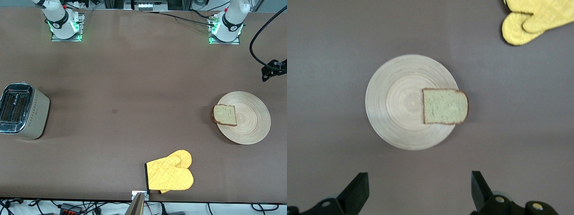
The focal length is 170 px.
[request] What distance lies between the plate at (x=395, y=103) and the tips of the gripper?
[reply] The distance separating the plate at (x=395, y=103) from the fingertips is 435 mm.
